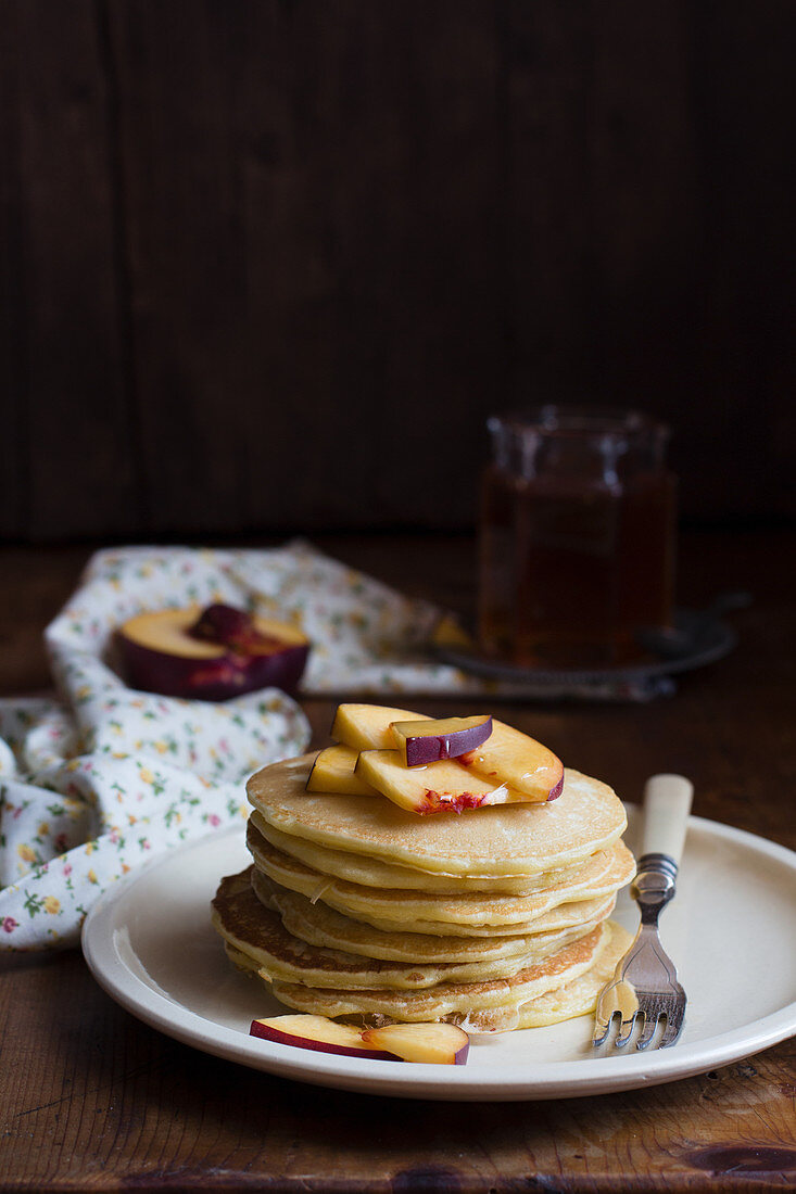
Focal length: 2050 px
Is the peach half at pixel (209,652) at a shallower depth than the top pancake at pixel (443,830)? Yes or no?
no

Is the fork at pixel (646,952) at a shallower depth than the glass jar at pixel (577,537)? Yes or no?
yes

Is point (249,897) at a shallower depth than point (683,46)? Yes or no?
yes

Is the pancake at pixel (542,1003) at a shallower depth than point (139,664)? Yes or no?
yes

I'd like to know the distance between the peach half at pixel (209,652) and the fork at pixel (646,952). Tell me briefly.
Best guess: 36.6 cm.

